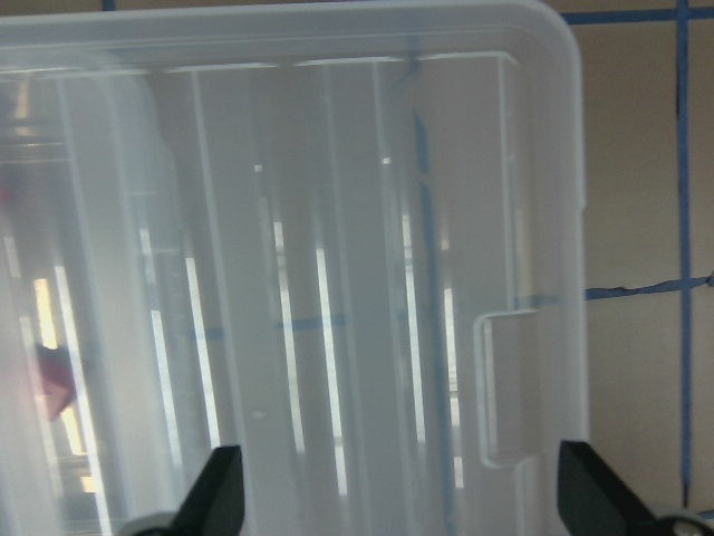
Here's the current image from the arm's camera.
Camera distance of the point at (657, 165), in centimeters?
46.1 centimeters.
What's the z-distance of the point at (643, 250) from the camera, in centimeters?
47.1 centimeters.
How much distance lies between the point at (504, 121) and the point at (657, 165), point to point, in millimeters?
148 millimeters.
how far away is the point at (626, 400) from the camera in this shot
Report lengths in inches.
19.2 inches.
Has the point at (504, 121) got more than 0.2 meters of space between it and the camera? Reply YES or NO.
YES.
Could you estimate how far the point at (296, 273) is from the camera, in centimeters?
43.9 centimeters.
